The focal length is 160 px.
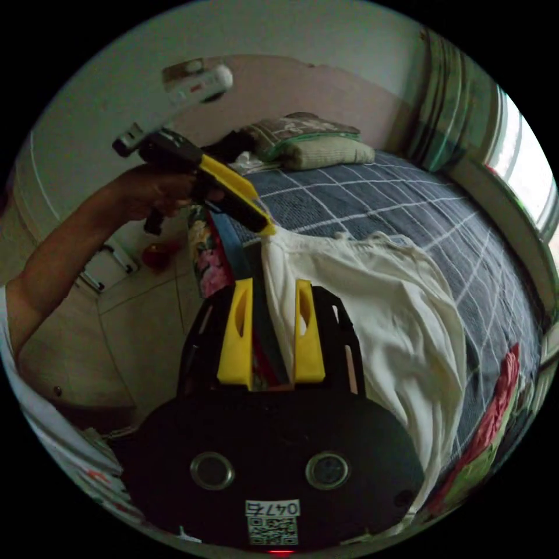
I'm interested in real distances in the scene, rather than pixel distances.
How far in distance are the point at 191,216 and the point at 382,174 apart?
837 millimetres

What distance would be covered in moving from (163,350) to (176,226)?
2.374ft

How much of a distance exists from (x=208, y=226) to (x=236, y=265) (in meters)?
0.15

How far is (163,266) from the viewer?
0.89 m

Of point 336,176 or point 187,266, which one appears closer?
point 336,176

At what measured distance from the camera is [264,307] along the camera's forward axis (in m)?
0.26

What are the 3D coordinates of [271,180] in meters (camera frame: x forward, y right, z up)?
(0.478, -0.034, 0.339)

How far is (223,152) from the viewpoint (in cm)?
53.4

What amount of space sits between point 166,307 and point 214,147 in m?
0.85

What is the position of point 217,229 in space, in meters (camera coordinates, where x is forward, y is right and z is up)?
(0.342, -0.145, 0.122)

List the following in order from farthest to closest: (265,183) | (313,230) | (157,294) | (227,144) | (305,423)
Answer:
(157,294) > (227,144) > (265,183) > (313,230) > (305,423)

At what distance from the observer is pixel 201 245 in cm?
34.5

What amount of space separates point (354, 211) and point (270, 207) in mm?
233

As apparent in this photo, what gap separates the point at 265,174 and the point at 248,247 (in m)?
0.36

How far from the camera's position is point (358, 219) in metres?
0.39

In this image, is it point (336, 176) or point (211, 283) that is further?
point (336, 176)

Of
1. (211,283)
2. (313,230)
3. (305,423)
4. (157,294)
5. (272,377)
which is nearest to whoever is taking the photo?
(305,423)

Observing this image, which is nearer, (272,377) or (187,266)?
(272,377)

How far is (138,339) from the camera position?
2.198 ft

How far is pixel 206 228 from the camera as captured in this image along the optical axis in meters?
0.36

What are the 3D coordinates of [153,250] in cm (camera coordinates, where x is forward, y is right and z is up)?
(78.2, -75.7, 19.5)

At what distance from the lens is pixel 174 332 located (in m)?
0.71

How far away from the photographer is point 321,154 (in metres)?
0.49
